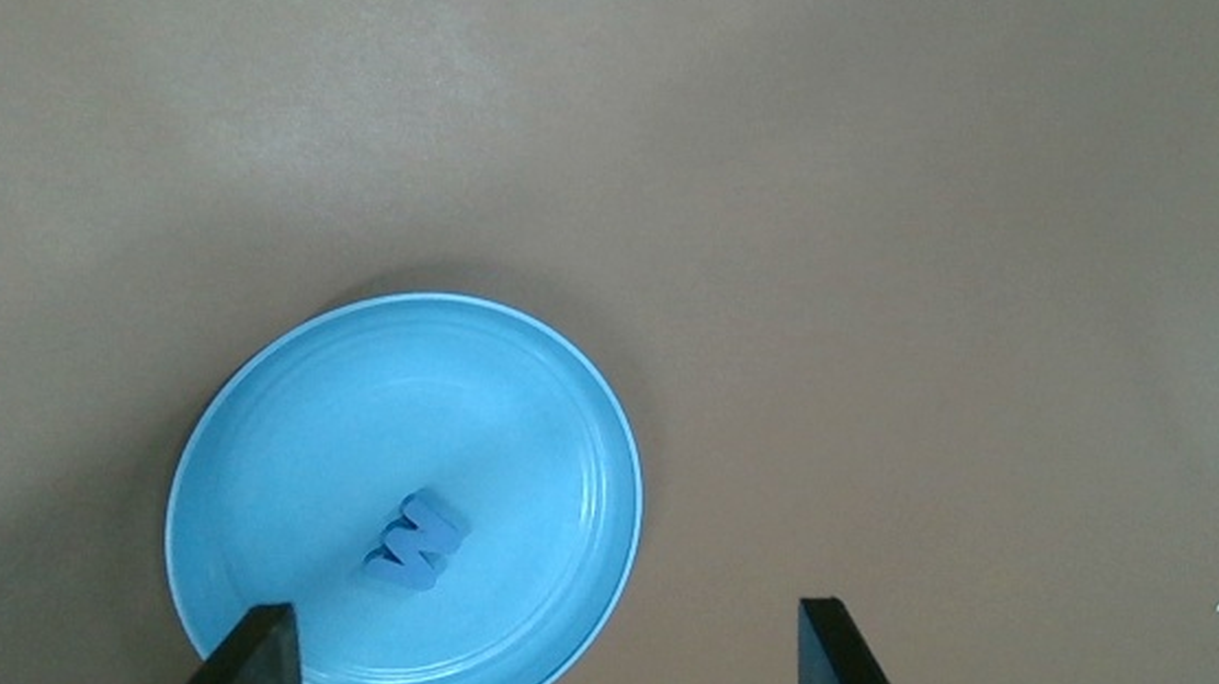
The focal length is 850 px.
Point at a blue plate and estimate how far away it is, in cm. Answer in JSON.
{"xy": [415, 474], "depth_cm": 37.5}
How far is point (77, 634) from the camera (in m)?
0.343
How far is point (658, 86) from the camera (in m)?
0.397
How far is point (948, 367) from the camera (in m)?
0.468
